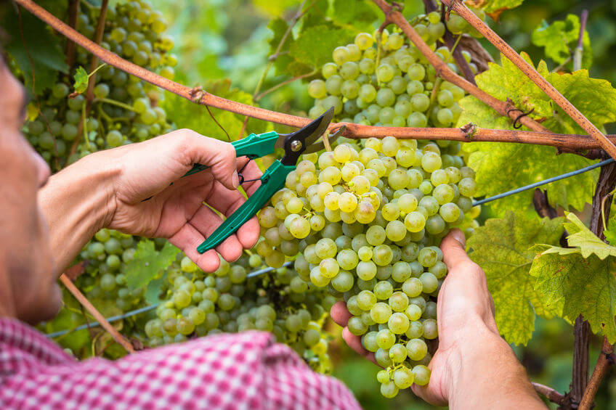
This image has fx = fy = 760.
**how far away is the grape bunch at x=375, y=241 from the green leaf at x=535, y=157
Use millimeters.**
213 millimeters

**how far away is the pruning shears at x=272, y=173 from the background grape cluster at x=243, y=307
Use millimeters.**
195 millimeters

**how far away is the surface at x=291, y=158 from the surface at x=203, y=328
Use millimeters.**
228 millimeters

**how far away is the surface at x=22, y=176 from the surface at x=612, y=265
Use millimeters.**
500 millimeters

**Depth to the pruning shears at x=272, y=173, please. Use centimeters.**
70.6 centimeters

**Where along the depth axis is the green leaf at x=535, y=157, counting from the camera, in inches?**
30.3 inches

